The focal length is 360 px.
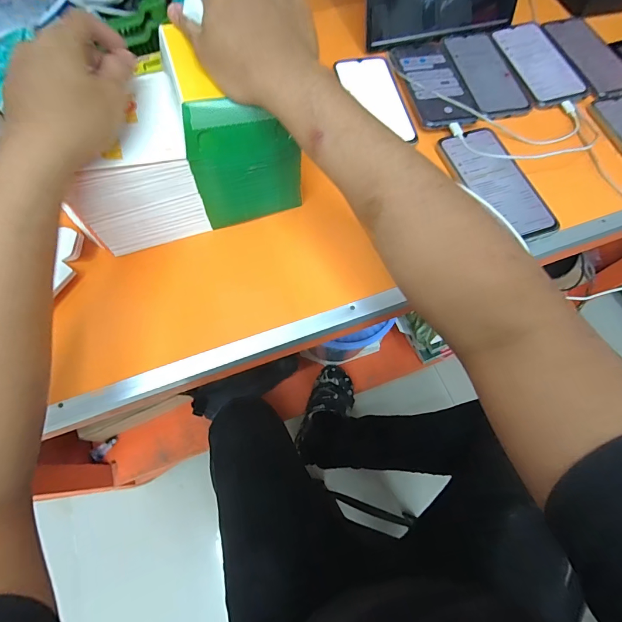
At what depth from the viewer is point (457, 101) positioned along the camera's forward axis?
1.615 feet

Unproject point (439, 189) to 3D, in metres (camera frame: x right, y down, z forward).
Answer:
(0.087, -0.082, 0.244)

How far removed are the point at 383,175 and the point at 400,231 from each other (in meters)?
0.04

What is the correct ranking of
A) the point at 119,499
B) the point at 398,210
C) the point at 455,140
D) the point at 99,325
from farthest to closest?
the point at 119,499 → the point at 455,140 → the point at 99,325 → the point at 398,210

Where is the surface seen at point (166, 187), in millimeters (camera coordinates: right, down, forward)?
(-139, -119, 348)

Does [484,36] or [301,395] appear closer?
[484,36]

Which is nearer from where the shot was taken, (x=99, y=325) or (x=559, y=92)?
(x=99, y=325)

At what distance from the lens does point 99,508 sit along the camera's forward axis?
3.076ft

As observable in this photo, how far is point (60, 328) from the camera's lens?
0.36 metres

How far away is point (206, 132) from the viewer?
0.30m

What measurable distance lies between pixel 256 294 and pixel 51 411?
9.31 inches

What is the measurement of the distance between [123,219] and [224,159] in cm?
12.4

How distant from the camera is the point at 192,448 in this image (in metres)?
0.98

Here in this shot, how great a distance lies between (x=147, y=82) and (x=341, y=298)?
11.32 inches

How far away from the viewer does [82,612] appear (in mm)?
857

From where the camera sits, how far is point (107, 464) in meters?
0.89

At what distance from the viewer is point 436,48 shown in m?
0.54

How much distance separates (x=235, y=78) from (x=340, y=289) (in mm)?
235

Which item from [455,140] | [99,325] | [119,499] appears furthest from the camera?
[119,499]

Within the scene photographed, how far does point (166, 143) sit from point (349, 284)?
0.763 feet

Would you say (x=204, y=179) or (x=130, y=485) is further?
(x=130, y=485)

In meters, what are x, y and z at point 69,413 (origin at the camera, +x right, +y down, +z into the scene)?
(-0.229, 0.097, 0.344)

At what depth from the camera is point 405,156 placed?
24.9 centimetres
